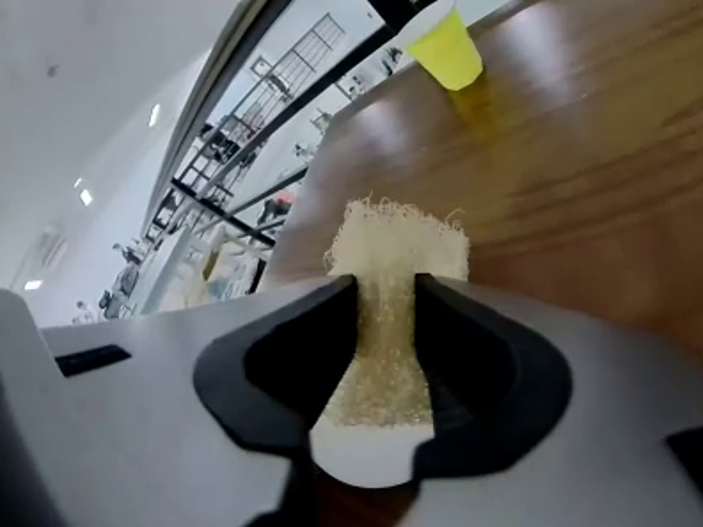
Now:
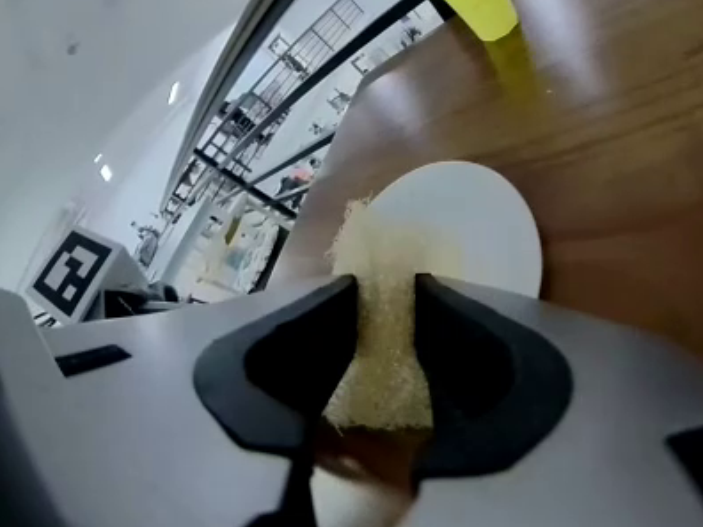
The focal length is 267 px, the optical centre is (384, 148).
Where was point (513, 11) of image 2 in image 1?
[478, 58]
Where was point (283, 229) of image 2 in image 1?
[262, 261]
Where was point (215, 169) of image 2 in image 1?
[194, 199]
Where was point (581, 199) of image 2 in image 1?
[536, 296]
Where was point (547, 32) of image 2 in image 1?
[514, 84]
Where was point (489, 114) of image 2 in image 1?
[449, 180]
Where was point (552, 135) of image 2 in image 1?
[512, 215]
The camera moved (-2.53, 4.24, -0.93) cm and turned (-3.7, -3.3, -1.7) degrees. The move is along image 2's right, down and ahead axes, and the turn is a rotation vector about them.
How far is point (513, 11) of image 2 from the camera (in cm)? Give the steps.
In image 1: (478, 58)
Lens distortion: too large to triangulate
Depth by eye ≈ 26.6 cm
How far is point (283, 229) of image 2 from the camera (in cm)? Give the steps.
In image 1: (262, 261)
Lens distortion: too large to triangulate
Depth by eye ≈ 121.8 cm
